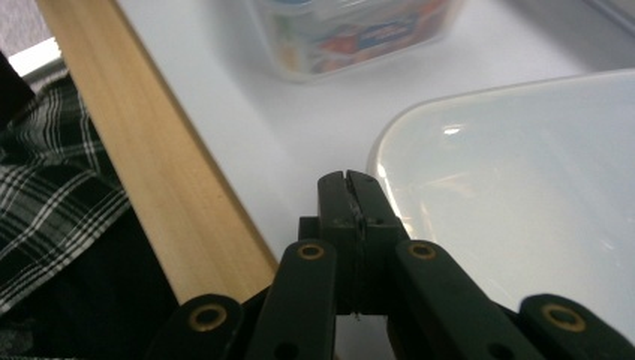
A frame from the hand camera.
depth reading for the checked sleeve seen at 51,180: 10.0 in.
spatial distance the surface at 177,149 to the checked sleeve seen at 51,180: 5.3 in.
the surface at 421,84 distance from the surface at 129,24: 8.5 in.
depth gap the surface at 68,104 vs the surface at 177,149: 4.5 in.
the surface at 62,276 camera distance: 9.2 in.
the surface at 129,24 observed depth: 9.4 in.
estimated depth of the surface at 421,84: 7.5 in.
